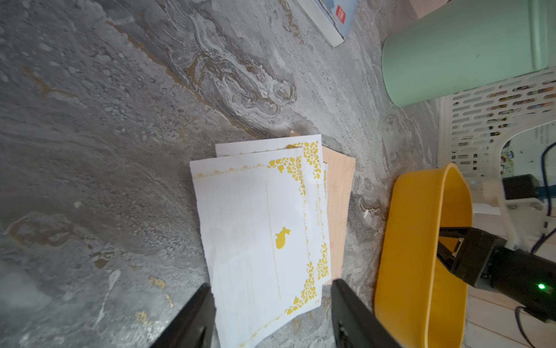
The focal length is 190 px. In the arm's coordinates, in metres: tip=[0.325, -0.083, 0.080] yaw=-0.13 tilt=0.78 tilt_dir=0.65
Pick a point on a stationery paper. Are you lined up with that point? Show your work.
Stationery paper: at (257, 219)
Where the gripper would land if lowered vertically: (227, 255)
Offset right in the image ≈ 0.024 m
Offset up in the image ≈ 0.022 m
Image right, in the arm's axes = (cos(yaw), sin(yaw)) = (cos(-0.13), sin(-0.13)) = (0.992, -0.130)
Image up, in the arm's axes = (-sin(yaw), cos(yaw)) = (0.130, 0.992)
Move = offset right × image right + offset up × image up = 0.024 × (0.992, -0.130) + 0.022 × (0.130, 0.992) = (0.027, 0.019) m
New position = tip + move = (0.325, -0.083) + (0.027, 0.019) = (0.352, -0.064) m
Length of the move = √(0.027² + 0.019²) = 0.033 m
Lined up (within 0.02 m)? 0.033 ≥ 0.02, so no
